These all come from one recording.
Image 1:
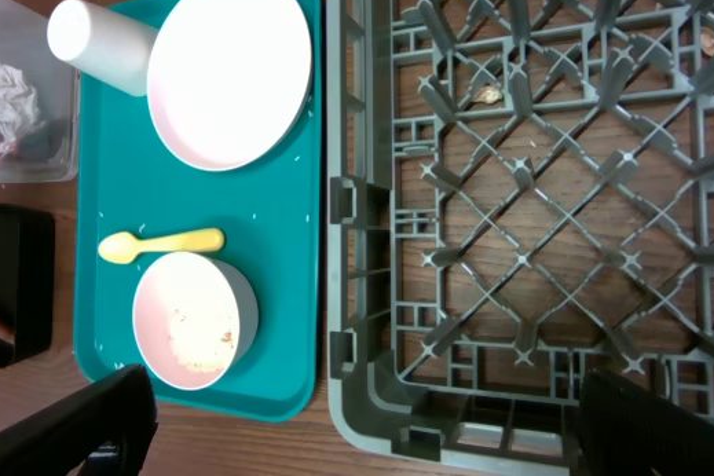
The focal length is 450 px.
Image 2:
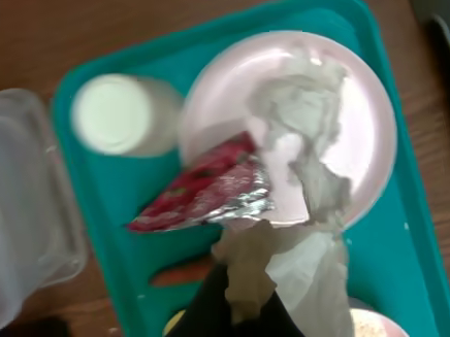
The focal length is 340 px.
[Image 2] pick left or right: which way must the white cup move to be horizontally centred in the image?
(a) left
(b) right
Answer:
b
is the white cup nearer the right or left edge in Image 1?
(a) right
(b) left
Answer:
b
